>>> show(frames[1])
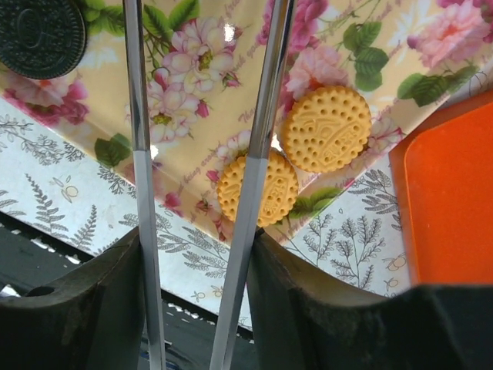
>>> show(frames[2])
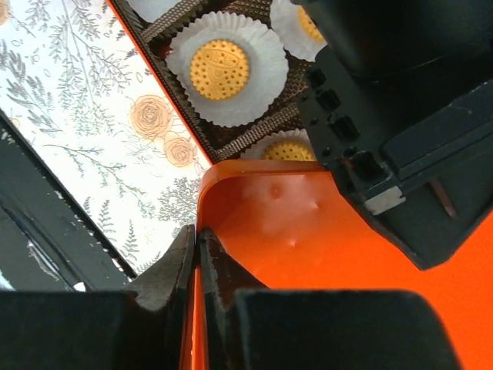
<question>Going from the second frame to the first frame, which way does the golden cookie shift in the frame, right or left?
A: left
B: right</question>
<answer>B: right</answer>
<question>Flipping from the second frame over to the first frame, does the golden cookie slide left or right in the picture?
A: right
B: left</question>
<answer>A: right</answer>
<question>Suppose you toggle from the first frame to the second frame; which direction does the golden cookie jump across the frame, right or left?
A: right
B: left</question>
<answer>B: left</answer>
